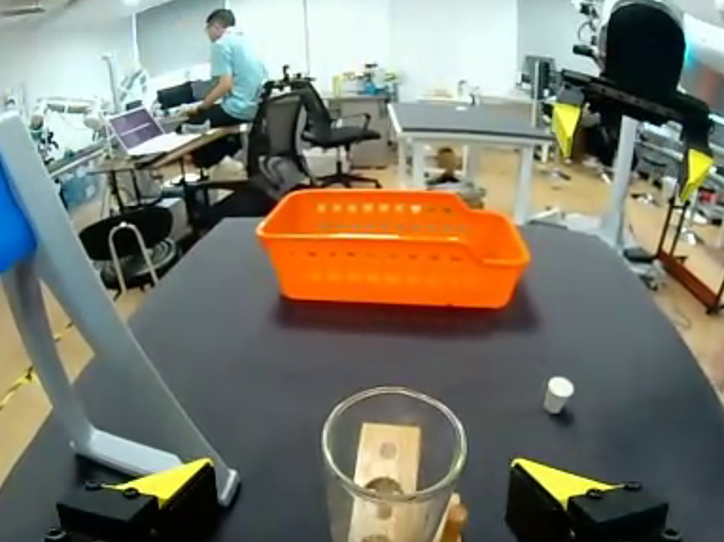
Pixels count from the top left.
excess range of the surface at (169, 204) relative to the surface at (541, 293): 1854 mm
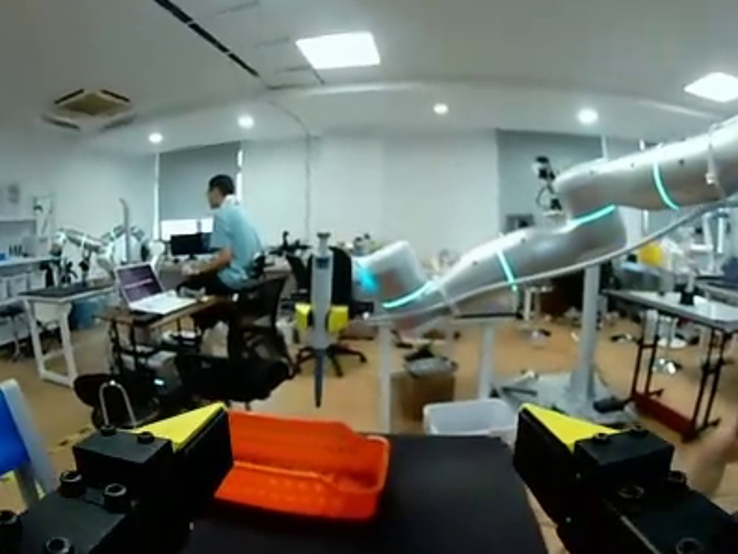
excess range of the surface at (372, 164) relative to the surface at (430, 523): 4796 mm
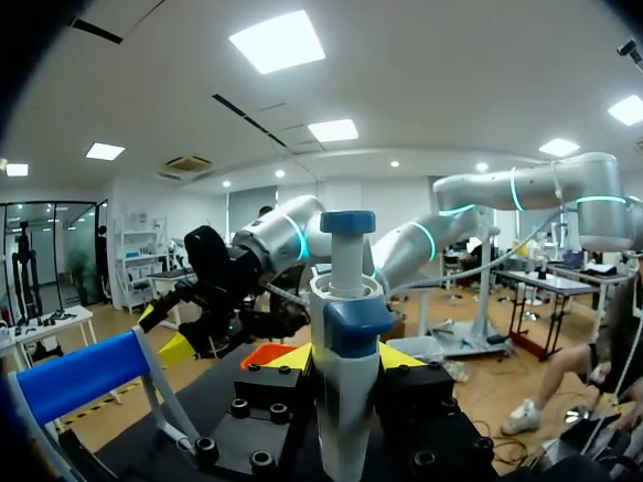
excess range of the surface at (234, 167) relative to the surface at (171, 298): 3935 mm
